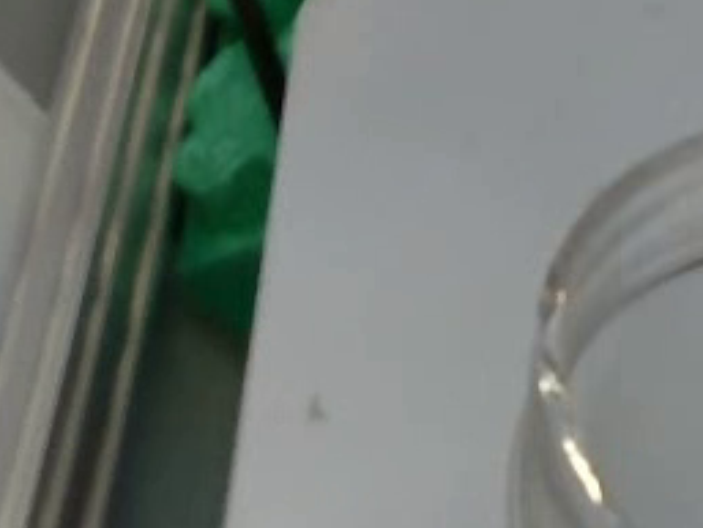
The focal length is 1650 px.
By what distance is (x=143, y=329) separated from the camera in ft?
2.92

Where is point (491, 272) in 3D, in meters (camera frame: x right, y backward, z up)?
(0.057, -0.677, -0.003)

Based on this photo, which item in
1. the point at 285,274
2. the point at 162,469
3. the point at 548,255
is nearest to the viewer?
the point at 548,255

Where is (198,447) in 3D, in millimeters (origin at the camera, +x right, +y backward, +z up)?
(-95, -1023, -113)

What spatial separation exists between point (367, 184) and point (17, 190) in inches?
10.64

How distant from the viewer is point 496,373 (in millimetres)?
639

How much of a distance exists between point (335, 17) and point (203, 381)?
0.964 ft

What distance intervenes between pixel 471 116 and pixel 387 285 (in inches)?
3.71

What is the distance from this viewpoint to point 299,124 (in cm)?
81.7

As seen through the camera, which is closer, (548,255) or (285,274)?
(548,255)

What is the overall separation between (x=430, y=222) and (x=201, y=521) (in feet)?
1.17

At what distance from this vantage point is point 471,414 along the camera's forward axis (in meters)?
0.63

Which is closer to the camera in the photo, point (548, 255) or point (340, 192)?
point (548, 255)

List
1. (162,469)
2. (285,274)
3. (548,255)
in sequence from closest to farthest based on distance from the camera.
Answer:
(548,255), (285,274), (162,469)

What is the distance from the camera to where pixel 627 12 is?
73.3 cm

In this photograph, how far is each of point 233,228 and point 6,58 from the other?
0.17m

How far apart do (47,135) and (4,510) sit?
0.28 metres

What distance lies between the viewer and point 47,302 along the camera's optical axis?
85.7cm

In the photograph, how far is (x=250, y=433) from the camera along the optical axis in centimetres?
69.2

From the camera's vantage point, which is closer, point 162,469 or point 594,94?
point 594,94

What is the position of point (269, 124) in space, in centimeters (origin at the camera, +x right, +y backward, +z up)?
(-4.5, -92.3, 7.6)

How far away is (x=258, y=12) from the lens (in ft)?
2.90

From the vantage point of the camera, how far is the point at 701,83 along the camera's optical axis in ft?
2.23
